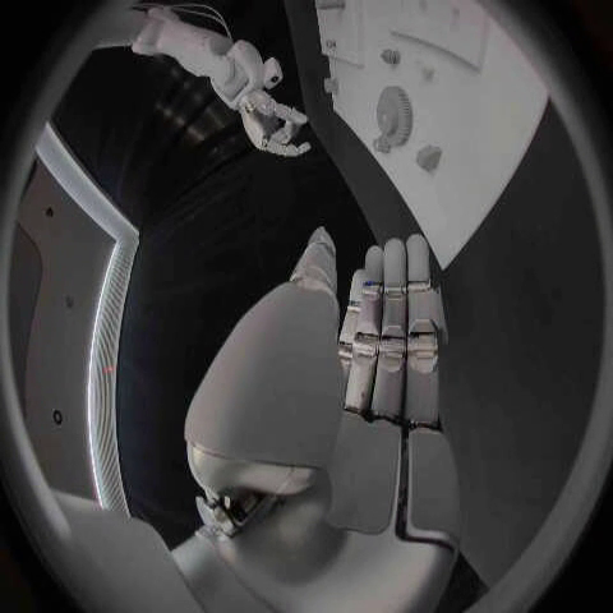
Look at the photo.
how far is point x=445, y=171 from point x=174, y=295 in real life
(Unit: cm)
Approximately 128.1 cm
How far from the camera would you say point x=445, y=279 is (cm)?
Approximately 18.1 cm
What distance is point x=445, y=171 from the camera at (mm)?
Approximately 123 mm
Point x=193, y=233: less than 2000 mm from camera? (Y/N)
Y
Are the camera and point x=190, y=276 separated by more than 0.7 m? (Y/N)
Y
